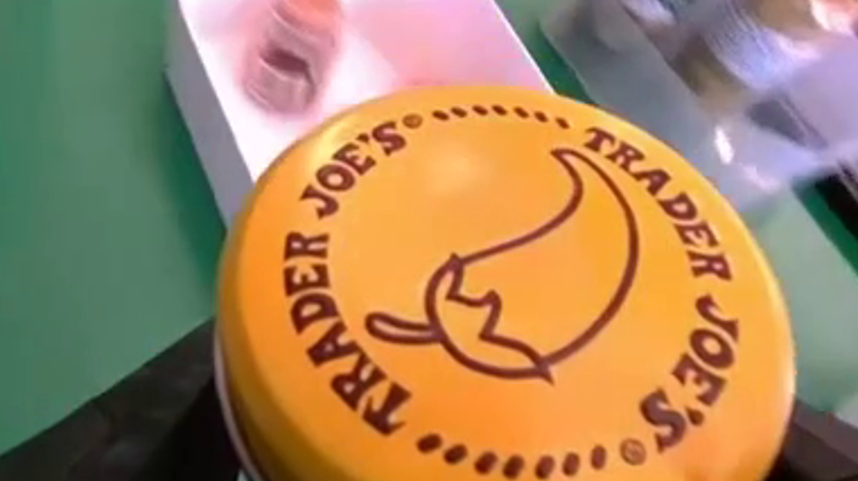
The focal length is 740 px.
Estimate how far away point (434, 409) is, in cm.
6.0
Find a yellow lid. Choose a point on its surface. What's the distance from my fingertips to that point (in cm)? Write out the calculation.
Where the fingertips would meet: pixel (427, 347), depth: about 10.9 cm
Yellow lid: pixel (506, 326), depth: about 6.5 cm
Ahead = object depth - fingertip depth = 6.5 - 10.9 = -4.4 cm
Right of the fingertips: about 0.3 cm
Down from the fingertips: about -0.9 cm
Straight-line distance = sqrt(ahead^2 + right^2 + down^2) = sqrt((-4.4)^2 + 0.3^2 + (-0.9)^2) = 4.5 cm
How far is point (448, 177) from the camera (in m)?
0.075
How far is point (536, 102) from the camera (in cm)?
8.3
